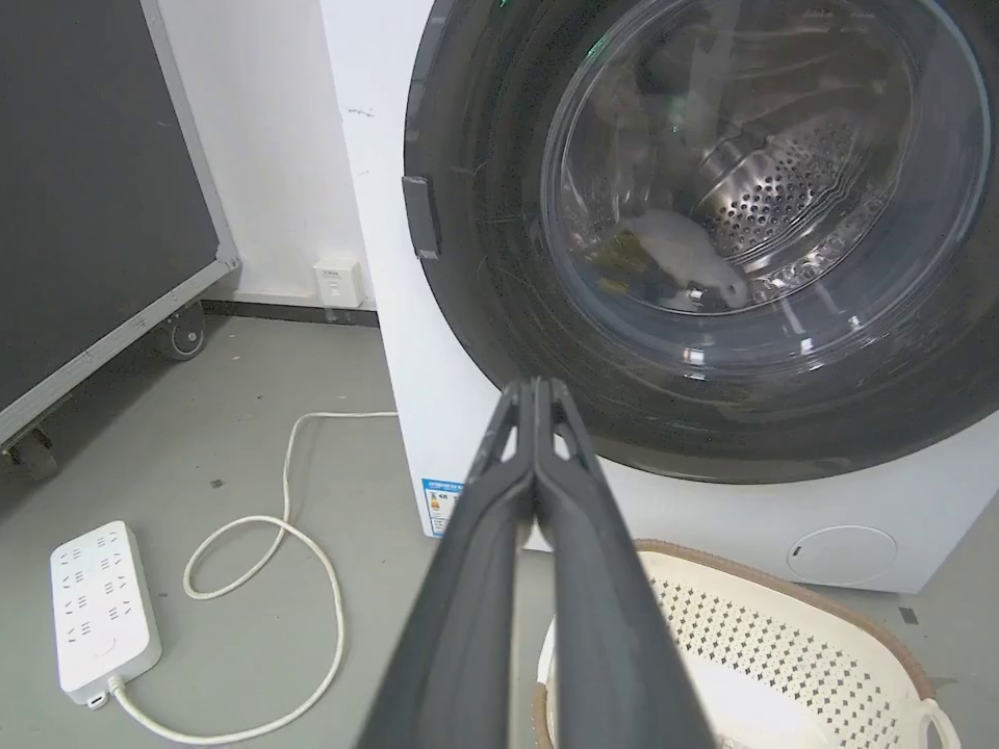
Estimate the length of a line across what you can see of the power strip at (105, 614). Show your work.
Actual span ≈ 11.1 cm
Edges: (55, 626), (150, 604)
Span in the image = √((150 − 55)² + (626 − 604)²) = 98 px
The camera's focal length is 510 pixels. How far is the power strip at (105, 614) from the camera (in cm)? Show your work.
Distance from the camera = focal length × actual span / span in the image = 510 × 11.1 / 98 = 57.8 cm
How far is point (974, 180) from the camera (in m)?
0.335
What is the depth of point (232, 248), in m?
1.101
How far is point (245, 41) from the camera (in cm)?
86.3
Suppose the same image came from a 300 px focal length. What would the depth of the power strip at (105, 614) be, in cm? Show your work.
Distance from the camera = focal length × actual span / span in the image = 300 × 11.1 / 98 = 34.0 cm
